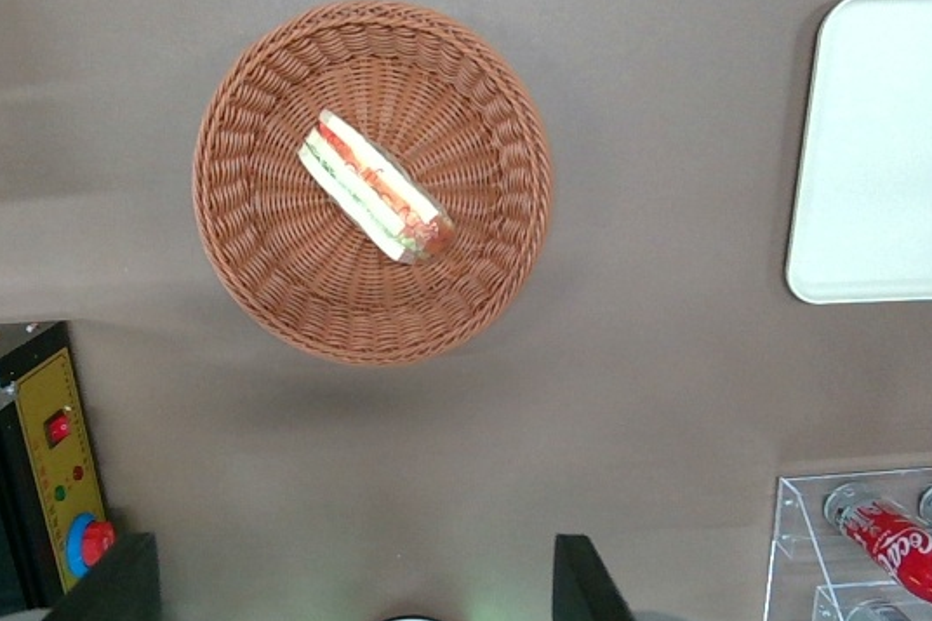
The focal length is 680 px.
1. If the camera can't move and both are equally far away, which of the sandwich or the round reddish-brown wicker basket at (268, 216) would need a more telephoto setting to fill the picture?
the sandwich
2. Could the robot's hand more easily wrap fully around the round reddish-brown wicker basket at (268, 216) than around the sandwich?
no
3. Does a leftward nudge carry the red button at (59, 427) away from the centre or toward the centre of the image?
away from the centre
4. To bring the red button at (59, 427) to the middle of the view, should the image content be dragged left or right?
right
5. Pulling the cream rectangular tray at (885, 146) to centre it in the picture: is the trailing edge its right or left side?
right
